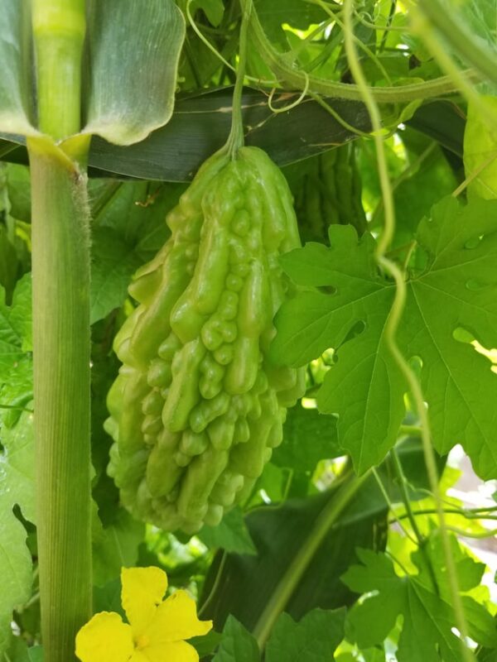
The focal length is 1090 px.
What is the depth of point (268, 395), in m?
0.38
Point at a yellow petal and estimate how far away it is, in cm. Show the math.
Location: (142, 595)
Edges: (135, 636), (146, 568)
Apparent size = √((146 − 135)² + (636 − 568)²) = 69 px
Real size ≈ 2.3 cm
Distance = focal length × real size / apparent size = 1090 × 2.3 / 69 = 36.3 cm
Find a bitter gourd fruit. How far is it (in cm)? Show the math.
Location: (205, 349)
Edges: (169, 528), (245, 147)
Apparent size = √((245 − 169)² + (528 − 147)²) = 389 px
Real size ≈ 13.4 cm
Distance = focal length × real size / apparent size = 1090 × 13.4 / 389 = 37.5 cm
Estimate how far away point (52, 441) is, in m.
0.35
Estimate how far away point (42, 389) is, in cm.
34.5
